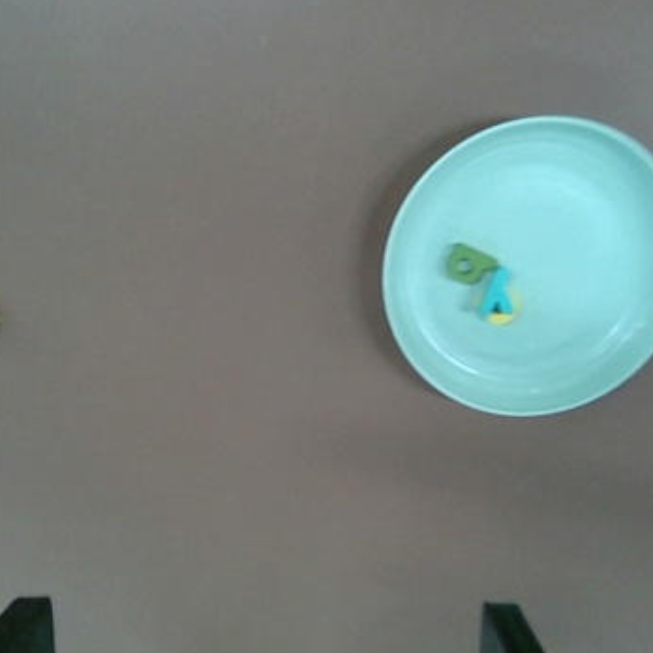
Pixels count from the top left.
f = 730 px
How far does the blue plate @ (556, 196) sit to either side of the jaws? (in mm)
Measured left/right from the fingertips, the blue plate @ (556, 196) sits 168 mm right.
How far does the TCP still need to travel forward to reach the level of the blue plate @ (556, 196)? (in mm)
Projected onto the approach axis, the distance from the fingertips to the blue plate @ (556, 196) comes to 326 mm.
To center the gripper's aim on the blue plate @ (556, 196), which vertical direction in the camera picture?
In the wrist camera image, pointing straight at the blue plate @ (556, 196) requires the gripper to move up.
